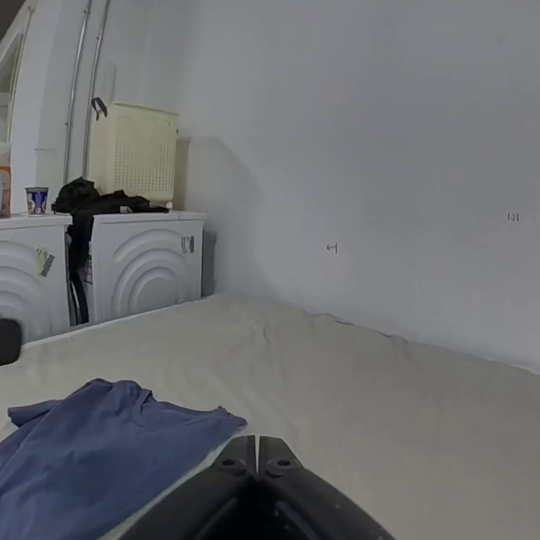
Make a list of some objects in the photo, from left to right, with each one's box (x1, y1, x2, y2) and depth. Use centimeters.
1. blue cup: [26, 187, 48, 215]; 108.5 cm
2. black cloth: [52, 178, 168, 323]; 130.6 cm
3. white washing machine: [84, 212, 204, 323]; 132.6 cm
4. beige plastic basket: [87, 103, 178, 204]; 144.9 cm

